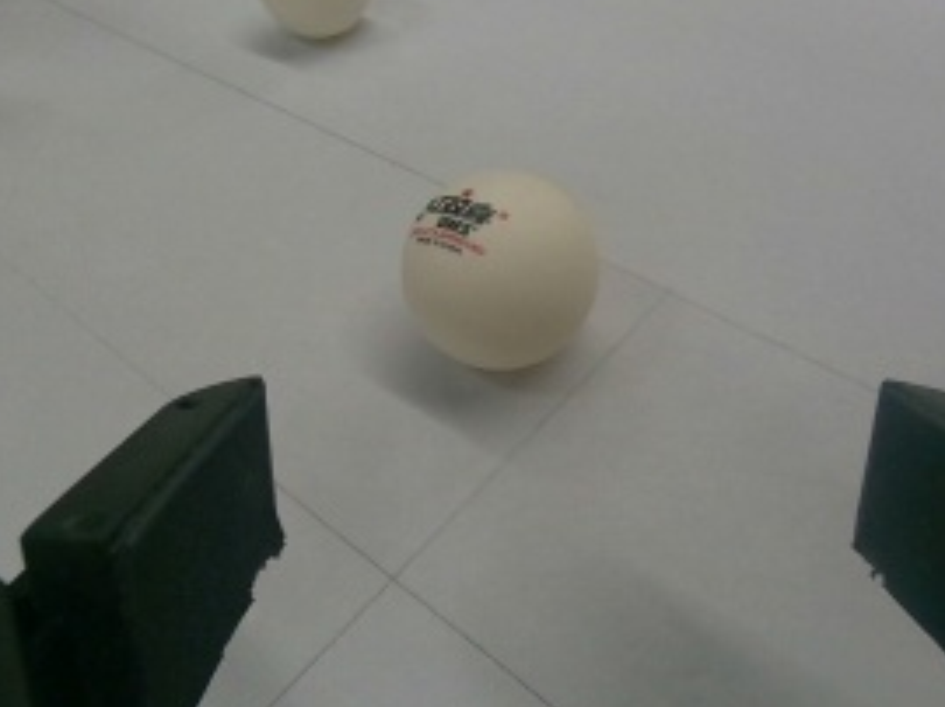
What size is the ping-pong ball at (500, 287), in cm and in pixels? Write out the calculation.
True size: about 3.7 cm
Opposite edges: (500, 173), (500, 369)
Apparent size = 369 - 173 = 196 px
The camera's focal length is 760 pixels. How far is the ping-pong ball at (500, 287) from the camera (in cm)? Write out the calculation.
Distance = focal length * true size / apparent size = 760 * 3.7 / 196 = 14.3 cm
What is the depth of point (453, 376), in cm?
16.5
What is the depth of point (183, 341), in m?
0.176
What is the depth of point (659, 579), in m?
0.133
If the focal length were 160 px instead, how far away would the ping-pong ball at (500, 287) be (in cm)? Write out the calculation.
Distance = focal length * true size / apparent size = 160 * 3.7 / 196 = 3.0 cm
